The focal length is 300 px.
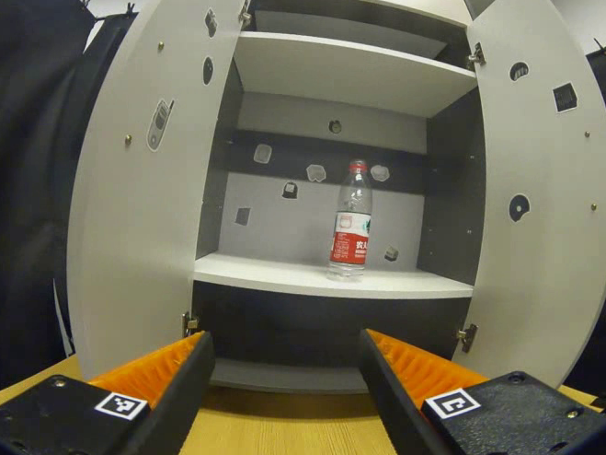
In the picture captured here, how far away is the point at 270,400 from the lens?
51.7 centimetres

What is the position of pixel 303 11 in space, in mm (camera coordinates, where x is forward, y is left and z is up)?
(492, -7, 544)

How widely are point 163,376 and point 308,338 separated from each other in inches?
23.94

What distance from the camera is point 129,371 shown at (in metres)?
0.093

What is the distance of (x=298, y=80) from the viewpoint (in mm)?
571

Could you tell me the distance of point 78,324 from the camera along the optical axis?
15.4 cm

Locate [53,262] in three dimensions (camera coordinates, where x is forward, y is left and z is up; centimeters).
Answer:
(75.7, 86.9, -18.0)

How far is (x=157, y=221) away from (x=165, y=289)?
3.76 inches

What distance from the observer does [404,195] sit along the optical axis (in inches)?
28.13

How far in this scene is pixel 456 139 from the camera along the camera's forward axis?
0.556 meters

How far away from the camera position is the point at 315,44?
42.4cm

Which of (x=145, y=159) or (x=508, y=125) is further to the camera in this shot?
(x=508, y=125)

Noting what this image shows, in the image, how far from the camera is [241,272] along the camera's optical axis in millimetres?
467

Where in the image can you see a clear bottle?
[350, 221]

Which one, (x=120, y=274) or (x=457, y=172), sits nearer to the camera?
(x=120, y=274)

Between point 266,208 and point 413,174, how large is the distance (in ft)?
1.268

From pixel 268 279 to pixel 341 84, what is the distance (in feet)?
1.578

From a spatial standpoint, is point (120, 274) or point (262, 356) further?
point (262, 356)
